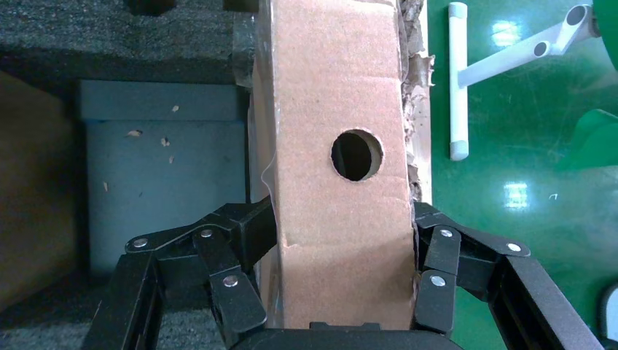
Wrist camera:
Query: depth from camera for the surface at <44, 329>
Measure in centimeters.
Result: Close to 23.9 centimeters.
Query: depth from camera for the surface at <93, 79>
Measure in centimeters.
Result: Close to 31.2 centimeters.
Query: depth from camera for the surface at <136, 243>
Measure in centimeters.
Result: Close to 10.3 centimeters.
